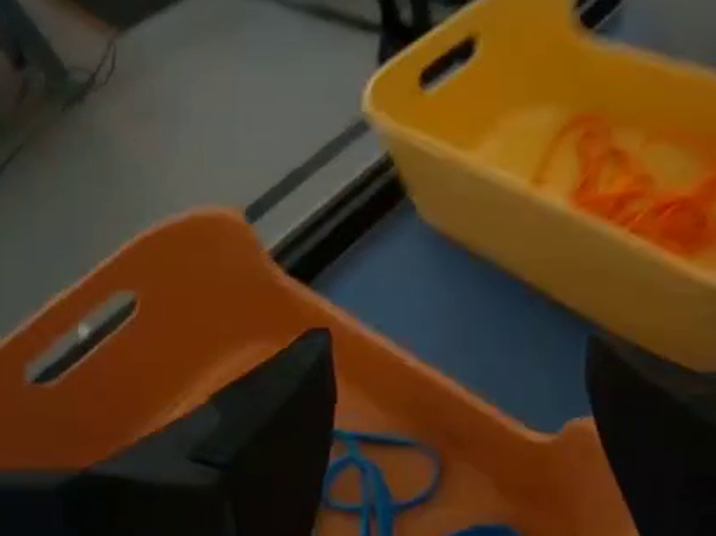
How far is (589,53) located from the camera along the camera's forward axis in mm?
297

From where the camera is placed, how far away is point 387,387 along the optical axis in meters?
0.227

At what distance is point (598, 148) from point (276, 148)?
163.6cm

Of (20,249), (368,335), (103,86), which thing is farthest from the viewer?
(103,86)

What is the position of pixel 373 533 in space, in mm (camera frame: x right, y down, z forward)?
(6, 100, 212)

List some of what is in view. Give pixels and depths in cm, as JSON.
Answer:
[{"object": "orange basket", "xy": [119, 362], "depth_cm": 24.4}]

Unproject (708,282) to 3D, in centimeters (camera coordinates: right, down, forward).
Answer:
(10.5, 0.4, 15.8)

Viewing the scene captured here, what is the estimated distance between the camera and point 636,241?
172 mm

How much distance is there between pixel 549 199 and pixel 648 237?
91 mm

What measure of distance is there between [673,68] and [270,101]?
1905mm

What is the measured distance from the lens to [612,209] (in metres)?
0.264

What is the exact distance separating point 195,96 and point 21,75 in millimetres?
1040

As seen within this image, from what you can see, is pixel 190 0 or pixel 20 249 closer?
pixel 20 249

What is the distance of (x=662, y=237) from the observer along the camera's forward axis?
0.249m

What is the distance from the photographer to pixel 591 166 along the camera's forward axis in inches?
11.62

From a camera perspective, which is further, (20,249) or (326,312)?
(20,249)

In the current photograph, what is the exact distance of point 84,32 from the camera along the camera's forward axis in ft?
9.308

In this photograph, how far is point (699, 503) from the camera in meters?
0.069
